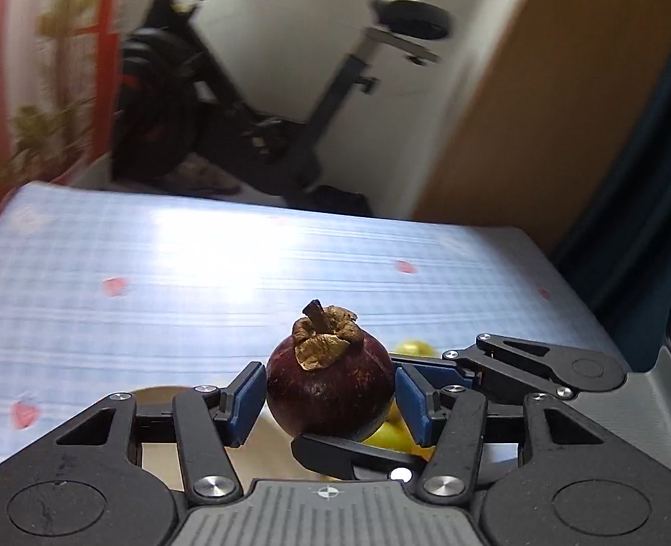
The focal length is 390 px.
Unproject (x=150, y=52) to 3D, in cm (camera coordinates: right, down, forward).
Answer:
(-47.0, -55.9, 79.9)

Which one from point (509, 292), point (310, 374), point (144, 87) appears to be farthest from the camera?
point (144, 87)

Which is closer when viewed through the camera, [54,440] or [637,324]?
[54,440]

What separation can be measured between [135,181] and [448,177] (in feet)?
2.90

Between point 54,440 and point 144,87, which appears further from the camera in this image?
point 144,87

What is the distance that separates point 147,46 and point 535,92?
0.89 meters

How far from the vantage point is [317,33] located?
0.98m

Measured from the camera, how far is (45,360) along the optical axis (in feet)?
0.73

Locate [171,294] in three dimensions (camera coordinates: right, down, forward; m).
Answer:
(-0.141, 0.018, 0.316)

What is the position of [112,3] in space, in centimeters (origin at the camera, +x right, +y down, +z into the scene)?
(-49.3, -59.5, 60.5)

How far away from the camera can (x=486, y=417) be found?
0.280 ft

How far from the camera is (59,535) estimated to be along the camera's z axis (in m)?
0.04

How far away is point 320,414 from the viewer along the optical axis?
122mm

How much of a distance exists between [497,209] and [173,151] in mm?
852

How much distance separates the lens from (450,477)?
6.1 cm

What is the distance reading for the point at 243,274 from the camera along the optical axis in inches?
14.22

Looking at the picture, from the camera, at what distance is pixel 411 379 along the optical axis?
0.386ft

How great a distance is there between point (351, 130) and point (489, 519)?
1.13 m

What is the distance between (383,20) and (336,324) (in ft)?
2.53

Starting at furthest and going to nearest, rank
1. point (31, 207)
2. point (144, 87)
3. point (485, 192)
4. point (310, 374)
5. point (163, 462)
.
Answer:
point (144, 87), point (485, 192), point (31, 207), point (163, 462), point (310, 374)

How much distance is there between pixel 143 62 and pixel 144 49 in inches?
1.41

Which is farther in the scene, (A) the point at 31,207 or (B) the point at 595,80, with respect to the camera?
(B) the point at 595,80

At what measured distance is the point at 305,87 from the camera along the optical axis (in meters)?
1.08
